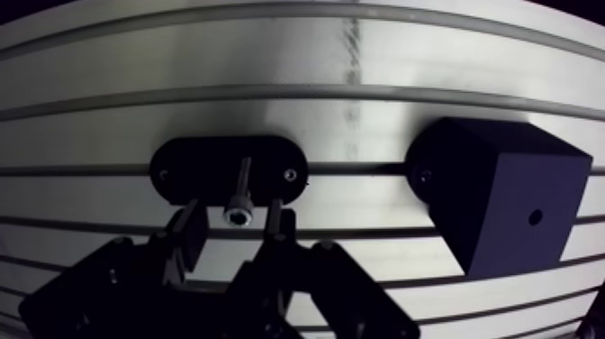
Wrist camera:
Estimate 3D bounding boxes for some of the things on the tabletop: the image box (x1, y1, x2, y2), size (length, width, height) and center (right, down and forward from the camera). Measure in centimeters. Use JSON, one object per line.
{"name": "black block with hole", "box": [406, 118, 591, 278], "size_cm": [9.5, 7.7, 7.1], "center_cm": [11.7, 1.1, 19.0]}

